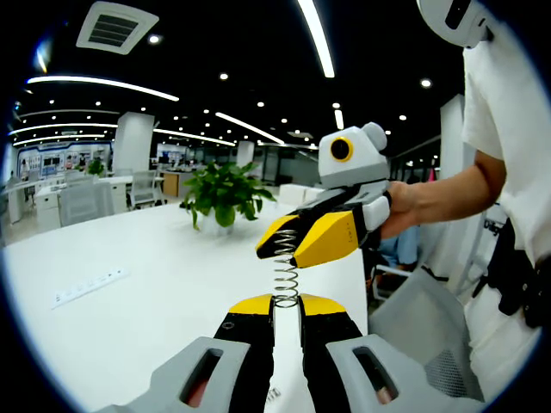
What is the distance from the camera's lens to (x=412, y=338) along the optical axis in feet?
0.635

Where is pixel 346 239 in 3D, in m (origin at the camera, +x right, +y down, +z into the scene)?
(0.042, 0.019, 0.113)

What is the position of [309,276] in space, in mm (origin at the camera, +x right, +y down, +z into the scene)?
(78, 194, 503)

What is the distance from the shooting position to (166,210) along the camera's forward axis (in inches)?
36.45

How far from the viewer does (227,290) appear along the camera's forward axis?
39.4 centimetres

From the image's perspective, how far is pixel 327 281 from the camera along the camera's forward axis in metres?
0.483

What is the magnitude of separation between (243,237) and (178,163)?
610.7 cm

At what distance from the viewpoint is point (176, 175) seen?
3.879 meters

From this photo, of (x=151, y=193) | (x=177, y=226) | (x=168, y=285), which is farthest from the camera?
(x=151, y=193)

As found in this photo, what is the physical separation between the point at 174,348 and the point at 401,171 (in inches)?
253.33

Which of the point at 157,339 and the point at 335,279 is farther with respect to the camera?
the point at 335,279

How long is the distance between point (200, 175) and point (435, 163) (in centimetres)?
337.5

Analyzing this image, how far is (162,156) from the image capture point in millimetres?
4966

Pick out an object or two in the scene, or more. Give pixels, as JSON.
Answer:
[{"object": "spring", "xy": [284, 268]}]

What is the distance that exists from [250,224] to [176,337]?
0.704 metres

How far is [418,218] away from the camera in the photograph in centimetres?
20.9

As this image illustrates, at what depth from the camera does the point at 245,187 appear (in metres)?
0.655

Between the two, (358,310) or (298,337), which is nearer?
(298,337)
